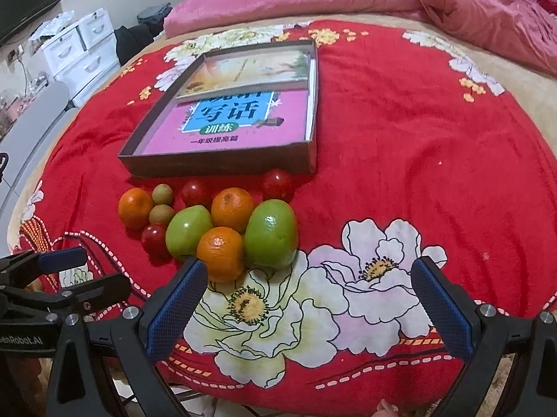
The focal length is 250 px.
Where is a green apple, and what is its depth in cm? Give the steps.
Position in the image: (272, 228)
Edge pixels: (247, 228), (298, 237)
Size in pixels = sqrt((298 - 247)^2 + (237 - 228)^2) = 52 px
True size: about 3.8 cm
Distance from the camera = focal length * true size / size in pixels = 250 * 3.8 / 52 = 18.3 cm
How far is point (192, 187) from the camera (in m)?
0.21
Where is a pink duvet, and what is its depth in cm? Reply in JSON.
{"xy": [456, 14], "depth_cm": 42.8}
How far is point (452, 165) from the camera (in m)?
0.20
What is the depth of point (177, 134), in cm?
29.1
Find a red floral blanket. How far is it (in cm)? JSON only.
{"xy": [432, 162], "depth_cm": 21.1}
